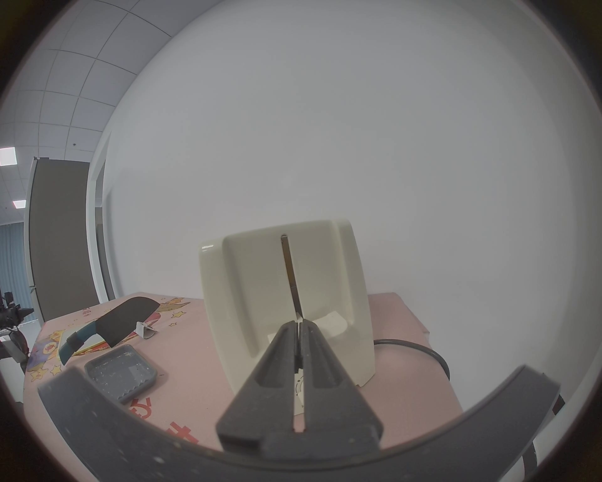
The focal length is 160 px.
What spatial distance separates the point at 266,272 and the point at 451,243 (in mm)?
352

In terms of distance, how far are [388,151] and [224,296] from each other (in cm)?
35.5

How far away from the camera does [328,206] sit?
323mm

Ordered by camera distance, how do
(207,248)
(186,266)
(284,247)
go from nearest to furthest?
(207,248) < (284,247) < (186,266)

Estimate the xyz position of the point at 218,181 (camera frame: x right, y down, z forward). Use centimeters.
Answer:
(-22.8, -16.1, 40.8)

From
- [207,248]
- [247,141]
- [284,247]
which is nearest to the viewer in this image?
[207,248]

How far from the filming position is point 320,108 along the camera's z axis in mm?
308

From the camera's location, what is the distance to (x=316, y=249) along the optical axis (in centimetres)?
11.3

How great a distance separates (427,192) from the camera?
0.257 metres

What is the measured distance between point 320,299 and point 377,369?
117 millimetres

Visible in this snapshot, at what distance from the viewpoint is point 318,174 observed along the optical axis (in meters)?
0.325

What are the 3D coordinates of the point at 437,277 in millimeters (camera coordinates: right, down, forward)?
(278, 77, 267)

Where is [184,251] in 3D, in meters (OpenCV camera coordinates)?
(-0.390, 0.038, 0.478)

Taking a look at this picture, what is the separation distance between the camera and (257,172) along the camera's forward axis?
0.369m

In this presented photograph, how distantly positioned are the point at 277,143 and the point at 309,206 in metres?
0.174

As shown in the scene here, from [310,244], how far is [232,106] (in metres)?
0.520

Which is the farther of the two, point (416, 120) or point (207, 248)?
point (416, 120)

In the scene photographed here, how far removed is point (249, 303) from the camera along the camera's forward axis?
3.71 inches

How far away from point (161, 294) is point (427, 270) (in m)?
0.938

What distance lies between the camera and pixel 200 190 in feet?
1.413

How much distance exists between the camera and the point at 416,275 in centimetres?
28.3

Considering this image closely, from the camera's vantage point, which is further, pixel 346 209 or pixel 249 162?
pixel 249 162

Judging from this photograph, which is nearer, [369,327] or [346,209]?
[369,327]
